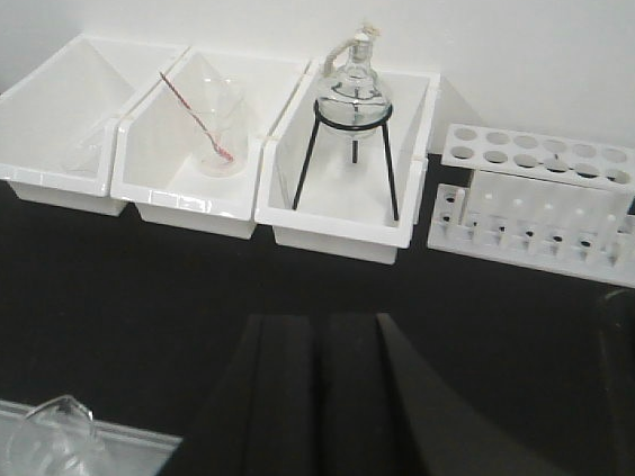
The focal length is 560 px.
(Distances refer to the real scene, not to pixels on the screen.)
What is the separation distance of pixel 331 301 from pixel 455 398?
46.6 cm

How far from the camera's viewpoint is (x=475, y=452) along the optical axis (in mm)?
70

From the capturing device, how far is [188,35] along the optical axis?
68.8cm

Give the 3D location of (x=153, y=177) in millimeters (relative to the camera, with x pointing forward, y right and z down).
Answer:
(627, -185, -69)

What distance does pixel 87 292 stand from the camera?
1.833 ft

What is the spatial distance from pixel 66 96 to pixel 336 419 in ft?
2.343

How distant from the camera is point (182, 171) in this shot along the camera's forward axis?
2.259ft

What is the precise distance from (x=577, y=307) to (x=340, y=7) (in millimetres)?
403

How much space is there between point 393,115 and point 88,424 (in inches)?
17.68

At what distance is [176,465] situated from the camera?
0.233ft

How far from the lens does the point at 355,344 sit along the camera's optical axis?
0.102 metres

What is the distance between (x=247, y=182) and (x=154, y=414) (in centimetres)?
22.6

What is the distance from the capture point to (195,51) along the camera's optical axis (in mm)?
685

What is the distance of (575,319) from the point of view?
0.533m

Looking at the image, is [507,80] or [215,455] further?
[507,80]

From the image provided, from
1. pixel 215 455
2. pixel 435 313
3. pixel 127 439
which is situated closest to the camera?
pixel 215 455

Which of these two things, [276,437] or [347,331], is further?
[347,331]

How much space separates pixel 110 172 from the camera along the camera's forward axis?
57.8cm

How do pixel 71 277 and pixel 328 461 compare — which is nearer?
pixel 328 461

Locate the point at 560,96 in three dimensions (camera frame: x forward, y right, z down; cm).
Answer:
(62.6, 27.6, -16.2)

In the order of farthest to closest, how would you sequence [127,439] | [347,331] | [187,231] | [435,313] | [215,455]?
1. [187,231]
2. [435,313]
3. [127,439]
4. [347,331]
5. [215,455]

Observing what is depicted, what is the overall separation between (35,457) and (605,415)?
17.84 inches

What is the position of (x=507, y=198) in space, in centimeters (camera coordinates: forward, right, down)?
(56.9, 19.5, -4.1)
